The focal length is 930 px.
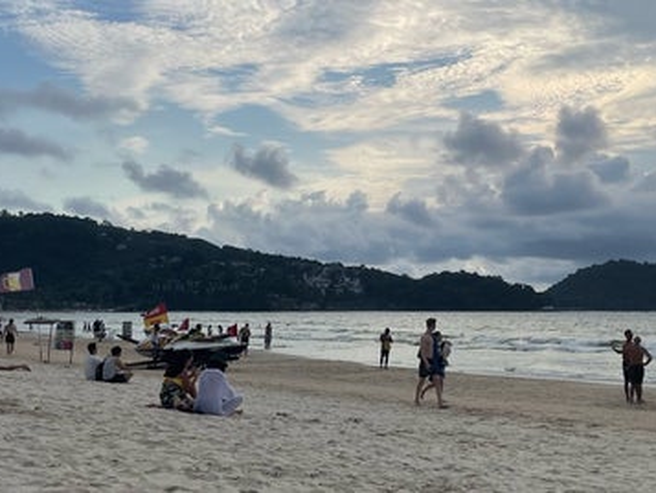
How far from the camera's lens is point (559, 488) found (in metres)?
9.33

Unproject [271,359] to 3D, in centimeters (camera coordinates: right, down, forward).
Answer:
(-266, 528, 4355)

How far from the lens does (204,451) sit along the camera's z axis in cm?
995

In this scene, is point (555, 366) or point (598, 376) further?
point (555, 366)

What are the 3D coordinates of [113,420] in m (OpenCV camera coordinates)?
(-2.77, 2.24, 12.04)

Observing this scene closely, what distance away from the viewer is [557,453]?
39.7 ft

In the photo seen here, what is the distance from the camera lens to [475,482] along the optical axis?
939 cm

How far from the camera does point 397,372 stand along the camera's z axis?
34.4 m

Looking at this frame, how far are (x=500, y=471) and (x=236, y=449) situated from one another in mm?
2924

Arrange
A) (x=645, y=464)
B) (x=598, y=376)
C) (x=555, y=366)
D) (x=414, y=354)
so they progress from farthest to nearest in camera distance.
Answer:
(x=414, y=354) > (x=555, y=366) > (x=598, y=376) > (x=645, y=464)

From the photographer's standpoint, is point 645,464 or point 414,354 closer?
point 645,464

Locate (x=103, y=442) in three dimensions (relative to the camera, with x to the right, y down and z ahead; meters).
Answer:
(-2.41, 2.11, 10.05)

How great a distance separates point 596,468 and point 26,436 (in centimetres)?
649

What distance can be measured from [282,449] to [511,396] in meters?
14.9

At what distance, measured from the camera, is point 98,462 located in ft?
28.8

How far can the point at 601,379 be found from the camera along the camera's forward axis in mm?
33703

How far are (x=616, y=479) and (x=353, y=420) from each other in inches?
220

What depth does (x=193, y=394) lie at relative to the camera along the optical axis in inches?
569

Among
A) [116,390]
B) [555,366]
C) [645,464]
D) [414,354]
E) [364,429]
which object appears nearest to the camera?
[645,464]

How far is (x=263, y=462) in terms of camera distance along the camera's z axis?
31.6 feet

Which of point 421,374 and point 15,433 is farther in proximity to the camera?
point 421,374

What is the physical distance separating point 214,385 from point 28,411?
2.67 metres

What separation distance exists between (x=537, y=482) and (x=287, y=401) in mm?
9424
